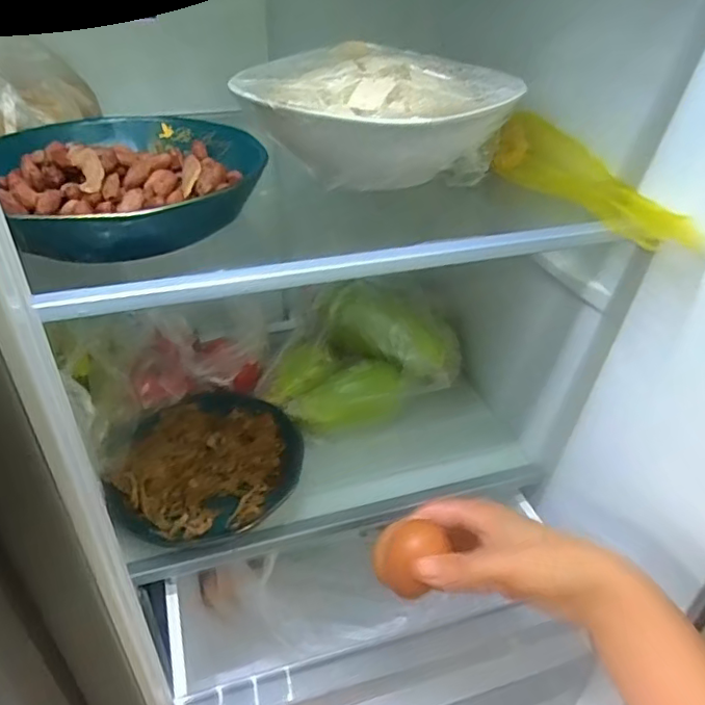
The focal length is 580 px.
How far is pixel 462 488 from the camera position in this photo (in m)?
0.56

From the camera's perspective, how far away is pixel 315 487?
53.8cm

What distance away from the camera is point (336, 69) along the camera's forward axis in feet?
1.30

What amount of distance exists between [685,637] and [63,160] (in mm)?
431

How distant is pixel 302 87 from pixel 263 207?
0.26 m

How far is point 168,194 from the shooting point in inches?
12.38

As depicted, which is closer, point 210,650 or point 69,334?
point 69,334

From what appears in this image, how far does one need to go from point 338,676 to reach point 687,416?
35.4cm

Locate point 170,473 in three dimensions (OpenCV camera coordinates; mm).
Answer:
(-153, 102, 490)

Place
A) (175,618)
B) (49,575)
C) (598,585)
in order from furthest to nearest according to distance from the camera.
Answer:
(175,618) > (598,585) > (49,575)

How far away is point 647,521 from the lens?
43.4 centimetres

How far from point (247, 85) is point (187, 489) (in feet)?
1.04

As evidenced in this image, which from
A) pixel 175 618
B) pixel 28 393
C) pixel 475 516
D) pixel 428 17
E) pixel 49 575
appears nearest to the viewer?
pixel 28 393

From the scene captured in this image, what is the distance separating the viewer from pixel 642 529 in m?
0.44

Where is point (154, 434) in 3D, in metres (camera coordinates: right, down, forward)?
(-0.178, 0.073, 0.525)

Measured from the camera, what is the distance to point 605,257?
0.42 metres

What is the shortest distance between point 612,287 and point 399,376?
0.20 meters

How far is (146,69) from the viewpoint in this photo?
1.755 ft

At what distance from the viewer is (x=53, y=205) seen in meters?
0.31

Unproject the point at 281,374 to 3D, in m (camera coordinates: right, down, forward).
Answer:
(-0.069, 0.022, 0.568)

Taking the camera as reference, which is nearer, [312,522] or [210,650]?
[312,522]

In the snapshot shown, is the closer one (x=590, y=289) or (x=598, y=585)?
(x=598, y=585)

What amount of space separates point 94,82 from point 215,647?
553 millimetres
